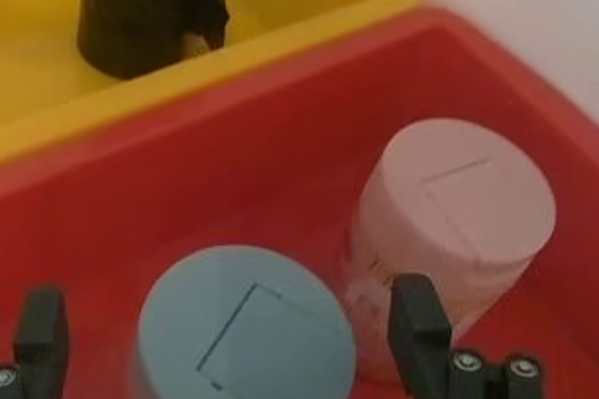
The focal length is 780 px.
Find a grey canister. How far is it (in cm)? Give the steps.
Pixel: (244, 356)
Edges: (136, 352), (354, 352)
Size in pixels = 354 - 136 = 218 px
Real size: about 4.8 cm
Depth = focal length * real size / size in pixels = 780 * 4.8 / 218 = 17.2 cm
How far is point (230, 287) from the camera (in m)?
0.176
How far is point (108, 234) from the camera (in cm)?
24.6
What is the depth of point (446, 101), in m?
0.283
